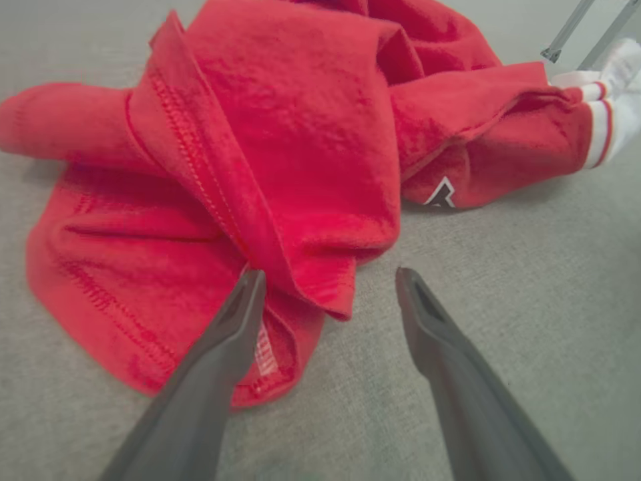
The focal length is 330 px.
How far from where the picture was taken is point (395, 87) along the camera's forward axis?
145mm

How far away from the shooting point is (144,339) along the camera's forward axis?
0.373ft

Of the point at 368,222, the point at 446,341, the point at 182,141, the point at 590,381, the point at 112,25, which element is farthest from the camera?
the point at 112,25

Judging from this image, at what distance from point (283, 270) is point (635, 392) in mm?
200

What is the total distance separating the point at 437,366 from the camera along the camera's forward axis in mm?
71

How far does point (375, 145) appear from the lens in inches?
4.74

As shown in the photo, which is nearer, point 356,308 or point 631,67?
point 356,308

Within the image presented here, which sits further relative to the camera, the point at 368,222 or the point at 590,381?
the point at 590,381

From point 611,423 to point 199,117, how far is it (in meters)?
0.22

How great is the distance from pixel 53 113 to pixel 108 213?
0.04 metres

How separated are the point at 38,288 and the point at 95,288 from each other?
0.061 feet

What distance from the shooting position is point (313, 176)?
5.07 inches

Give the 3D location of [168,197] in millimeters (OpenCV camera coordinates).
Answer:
(-62, -18, 138)

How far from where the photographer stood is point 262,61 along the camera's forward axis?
117mm

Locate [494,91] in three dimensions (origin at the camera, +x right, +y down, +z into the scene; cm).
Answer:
(7.9, -6.8, 14.6)

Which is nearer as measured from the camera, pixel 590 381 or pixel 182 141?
pixel 182 141

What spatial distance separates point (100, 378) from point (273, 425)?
0.06m

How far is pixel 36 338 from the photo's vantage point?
108 millimetres

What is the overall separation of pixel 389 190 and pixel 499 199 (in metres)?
0.12

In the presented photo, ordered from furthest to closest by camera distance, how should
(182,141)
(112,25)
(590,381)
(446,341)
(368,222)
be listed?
(112,25) > (590,381) > (368,222) > (182,141) > (446,341)

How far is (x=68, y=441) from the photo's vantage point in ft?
0.31

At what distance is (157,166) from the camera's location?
0.386ft

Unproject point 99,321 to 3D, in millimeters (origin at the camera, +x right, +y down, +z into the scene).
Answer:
(-76, 28, 113)
